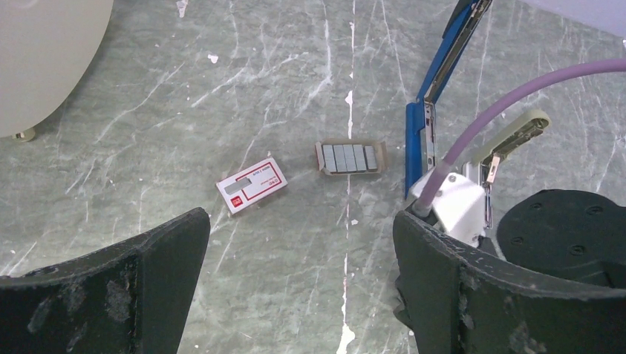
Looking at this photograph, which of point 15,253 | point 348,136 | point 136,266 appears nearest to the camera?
point 136,266

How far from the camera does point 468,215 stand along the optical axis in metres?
0.24

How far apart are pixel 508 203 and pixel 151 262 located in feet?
1.61

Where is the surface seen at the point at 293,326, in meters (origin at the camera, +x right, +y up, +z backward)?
(-0.020, -0.156, -0.332)

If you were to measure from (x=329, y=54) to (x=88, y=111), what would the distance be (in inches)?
11.63

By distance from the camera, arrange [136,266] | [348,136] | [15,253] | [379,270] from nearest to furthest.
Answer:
[136,266], [15,253], [379,270], [348,136]

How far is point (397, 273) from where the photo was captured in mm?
381

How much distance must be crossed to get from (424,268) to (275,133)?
0.30 meters

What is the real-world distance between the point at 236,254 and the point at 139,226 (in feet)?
0.33

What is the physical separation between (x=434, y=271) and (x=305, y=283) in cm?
26.8

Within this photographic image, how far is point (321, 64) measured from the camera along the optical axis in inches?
16.94

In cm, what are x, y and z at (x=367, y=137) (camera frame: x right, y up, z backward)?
(7.2, 5.1, -42.0)

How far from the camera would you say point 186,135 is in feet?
1.16

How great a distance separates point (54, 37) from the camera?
0.32 m

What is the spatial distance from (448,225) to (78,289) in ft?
0.73

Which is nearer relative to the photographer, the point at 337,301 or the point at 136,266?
the point at 136,266

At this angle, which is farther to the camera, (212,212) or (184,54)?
(184,54)

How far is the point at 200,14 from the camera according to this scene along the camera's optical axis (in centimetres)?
39.9

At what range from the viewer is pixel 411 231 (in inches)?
4.80

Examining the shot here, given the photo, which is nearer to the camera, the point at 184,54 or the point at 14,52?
the point at 14,52

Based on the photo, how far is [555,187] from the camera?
494 mm

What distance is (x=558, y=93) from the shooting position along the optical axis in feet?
1.83

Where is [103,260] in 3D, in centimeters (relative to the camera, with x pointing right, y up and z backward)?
(-5.5, -2.2, -8.3)
